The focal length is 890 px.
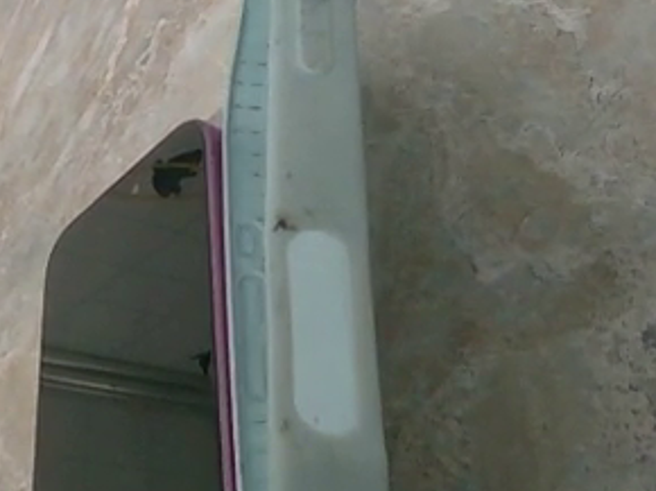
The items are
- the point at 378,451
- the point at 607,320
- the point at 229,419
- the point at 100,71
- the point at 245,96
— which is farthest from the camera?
the point at 100,71

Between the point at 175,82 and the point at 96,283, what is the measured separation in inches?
2.35

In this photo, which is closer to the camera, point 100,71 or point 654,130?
point 654,130

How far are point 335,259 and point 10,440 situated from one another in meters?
0.179

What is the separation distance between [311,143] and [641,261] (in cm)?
5.1

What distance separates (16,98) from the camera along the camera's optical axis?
323mm

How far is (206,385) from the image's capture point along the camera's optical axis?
0.161m

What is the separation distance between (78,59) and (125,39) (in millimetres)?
32

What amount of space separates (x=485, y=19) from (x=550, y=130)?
0.029 meters

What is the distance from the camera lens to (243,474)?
14.3cm

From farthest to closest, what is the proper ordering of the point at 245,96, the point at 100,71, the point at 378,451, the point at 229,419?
the point at 100,71, the point at 245,96, the point at 229,419, the point at 378,451

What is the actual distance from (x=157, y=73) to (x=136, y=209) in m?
0.055

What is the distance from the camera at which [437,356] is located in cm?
13.7

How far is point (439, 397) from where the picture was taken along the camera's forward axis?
13.5cm

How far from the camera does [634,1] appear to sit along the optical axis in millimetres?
132

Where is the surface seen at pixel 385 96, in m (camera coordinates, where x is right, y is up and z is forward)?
(0.011, 0.028, 0.167)

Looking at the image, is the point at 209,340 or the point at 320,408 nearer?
the point at 320,408

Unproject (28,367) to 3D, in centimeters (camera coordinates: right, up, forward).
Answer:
(-8.2, -3.3, 24.1)

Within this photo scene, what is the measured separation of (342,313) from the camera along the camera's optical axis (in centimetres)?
8.4

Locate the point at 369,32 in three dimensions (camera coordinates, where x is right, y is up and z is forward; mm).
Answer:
(8, 43, 178)

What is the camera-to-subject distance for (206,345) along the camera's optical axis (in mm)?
165

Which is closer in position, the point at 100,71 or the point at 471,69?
the point at 471,69

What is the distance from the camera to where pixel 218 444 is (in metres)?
0.154
